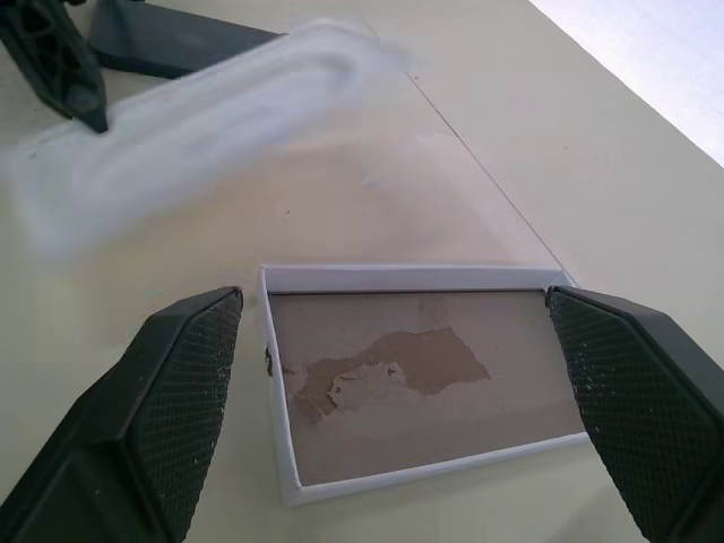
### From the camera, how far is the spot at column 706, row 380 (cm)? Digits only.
6.0

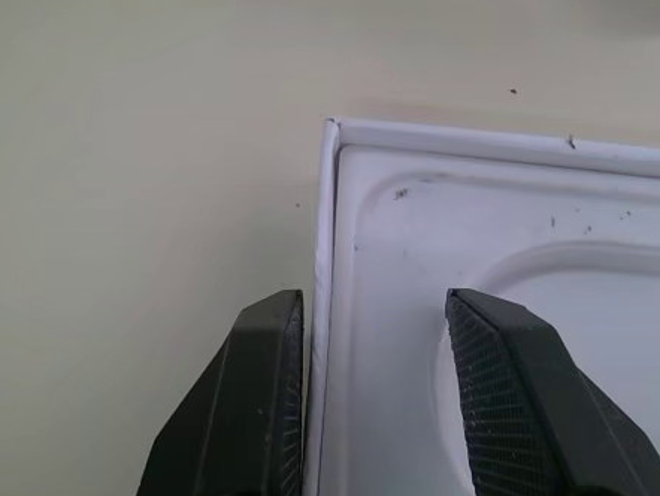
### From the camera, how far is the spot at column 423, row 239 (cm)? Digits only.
11.2

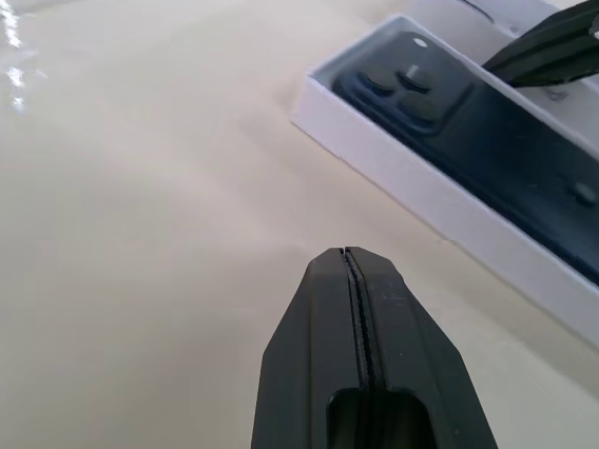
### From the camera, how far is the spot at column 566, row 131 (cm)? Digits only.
19.0

